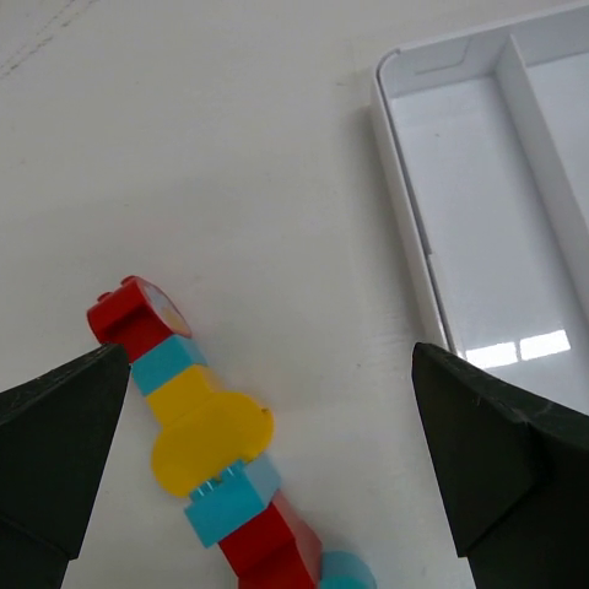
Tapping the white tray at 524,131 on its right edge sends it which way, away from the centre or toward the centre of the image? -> Toward the centre
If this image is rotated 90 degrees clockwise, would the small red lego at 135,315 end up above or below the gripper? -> Above
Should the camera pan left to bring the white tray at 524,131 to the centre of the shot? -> No
